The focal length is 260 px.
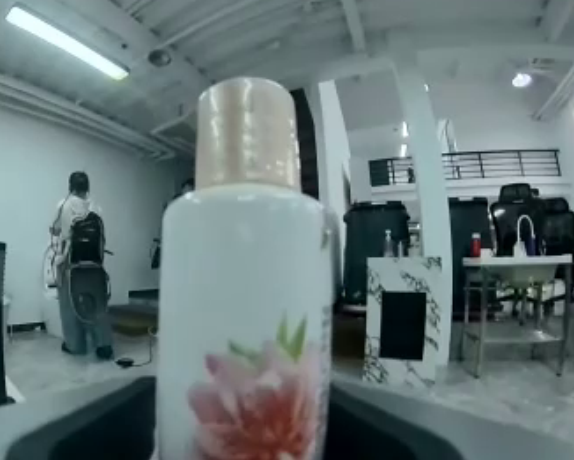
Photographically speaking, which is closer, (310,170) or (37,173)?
(37,173)

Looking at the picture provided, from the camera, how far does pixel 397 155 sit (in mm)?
8001

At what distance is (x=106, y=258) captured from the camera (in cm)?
307.3

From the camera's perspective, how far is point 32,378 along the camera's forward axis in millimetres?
1118

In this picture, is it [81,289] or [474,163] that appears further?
[474,163]

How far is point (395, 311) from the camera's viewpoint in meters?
1.632

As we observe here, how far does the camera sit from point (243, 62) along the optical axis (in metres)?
2.621

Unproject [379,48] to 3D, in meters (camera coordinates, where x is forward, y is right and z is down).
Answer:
(2.332, 0.932, -1.746)

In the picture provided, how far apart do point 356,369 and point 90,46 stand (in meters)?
3.373

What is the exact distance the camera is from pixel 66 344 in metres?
1.684

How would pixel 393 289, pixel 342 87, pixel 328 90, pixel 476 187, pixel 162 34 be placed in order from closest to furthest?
pixel 393 289
pixel 162 34
pixel 328 90
pixel 342 87
pixel 476 187

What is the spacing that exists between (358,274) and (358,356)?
2.352 feet

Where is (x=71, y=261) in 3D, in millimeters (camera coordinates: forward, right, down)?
(1679, -1693, 227)

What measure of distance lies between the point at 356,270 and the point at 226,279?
243.2 cm

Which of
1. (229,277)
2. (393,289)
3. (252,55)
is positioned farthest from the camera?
(252,55)

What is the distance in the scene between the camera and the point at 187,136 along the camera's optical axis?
11.753ft

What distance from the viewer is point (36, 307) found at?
2.101m

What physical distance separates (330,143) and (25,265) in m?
3.664

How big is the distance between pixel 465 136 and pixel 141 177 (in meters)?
8.634

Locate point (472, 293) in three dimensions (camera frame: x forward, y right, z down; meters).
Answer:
(2.042, 1.584, 0.500)

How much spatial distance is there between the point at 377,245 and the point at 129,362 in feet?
7.574

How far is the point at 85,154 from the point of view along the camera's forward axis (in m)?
2.872
